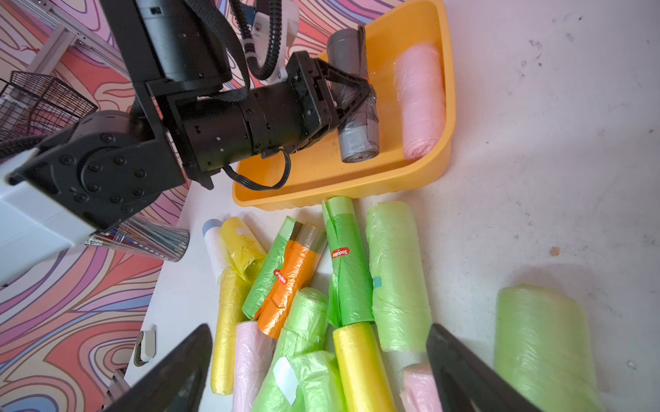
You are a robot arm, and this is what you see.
- where is the grey roll at (347,45) relative to the shallow orange-yellow plastic tray at (321,178) in camera left/right, up/down, forward/back terms?
a) right by 1.2 inches, down by 5.5 inches, back by 4.3 inches
b) left by 1.2 inches, up by 5.5 inches, back by 4.3 inches
c) right by 1.2 inches, up by 5.5 inches, back by 4.3 inches
d) left by 1.2 inches, down by 5.5 inches, back by 4.3 inches
- c
- Tell me if the pink roll at (418,75) is on the left or right side of the fingertips as seen in the image.
a) right
b) left
- a
- The shallow orange-yellow plastic tray at (321,178) doesn't move. Which direction in the frame, up or down, does the pink roll at (418,75) have to travel to reach it?
a) down
b) up
- a
